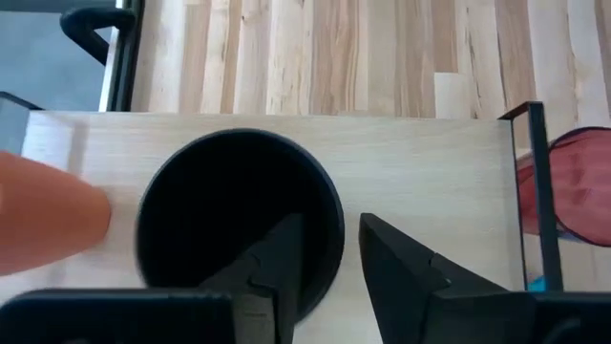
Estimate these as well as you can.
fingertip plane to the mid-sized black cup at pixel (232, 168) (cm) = 3.6
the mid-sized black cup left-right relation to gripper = left
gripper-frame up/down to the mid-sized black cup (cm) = 1.0 up
